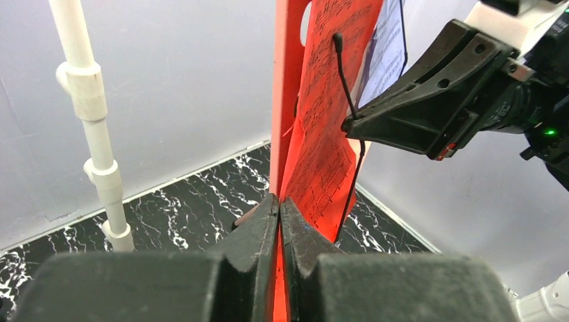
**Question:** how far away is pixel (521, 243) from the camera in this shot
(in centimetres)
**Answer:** 72.6 centimetres

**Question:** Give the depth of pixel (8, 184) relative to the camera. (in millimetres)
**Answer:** 573 millimetres

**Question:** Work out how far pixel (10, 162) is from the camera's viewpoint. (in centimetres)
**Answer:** 55.2 centimetres

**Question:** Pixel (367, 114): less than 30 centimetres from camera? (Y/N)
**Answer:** Y

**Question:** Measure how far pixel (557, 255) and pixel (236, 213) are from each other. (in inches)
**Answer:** 30.2 inches

